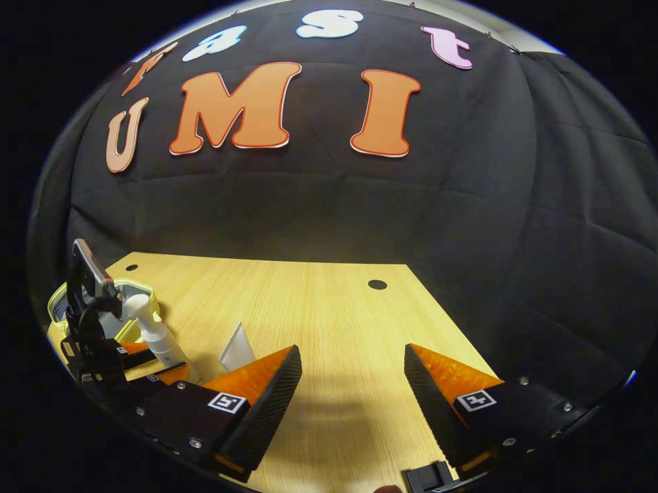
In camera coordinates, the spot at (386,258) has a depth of 27.8 in.
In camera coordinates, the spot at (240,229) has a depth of 24.6 in.
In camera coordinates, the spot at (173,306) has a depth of 16.7 in.
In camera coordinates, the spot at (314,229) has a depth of 25.1 in.
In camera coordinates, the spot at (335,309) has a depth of 18.5 in.
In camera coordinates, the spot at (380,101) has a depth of 17.8 in.
